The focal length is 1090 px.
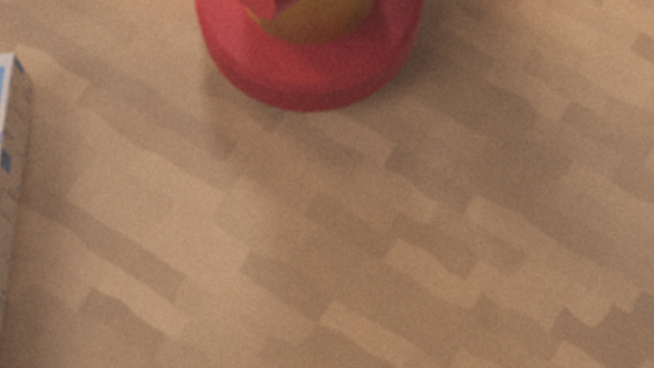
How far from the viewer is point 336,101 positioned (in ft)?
1.953

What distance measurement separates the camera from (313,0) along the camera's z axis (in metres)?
0.536

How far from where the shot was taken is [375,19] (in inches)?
23.16

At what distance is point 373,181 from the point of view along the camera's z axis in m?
0.596

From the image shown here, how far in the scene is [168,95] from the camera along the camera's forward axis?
24.15 inches

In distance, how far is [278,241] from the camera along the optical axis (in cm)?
58.7

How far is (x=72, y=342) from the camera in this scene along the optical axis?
571 millimetres
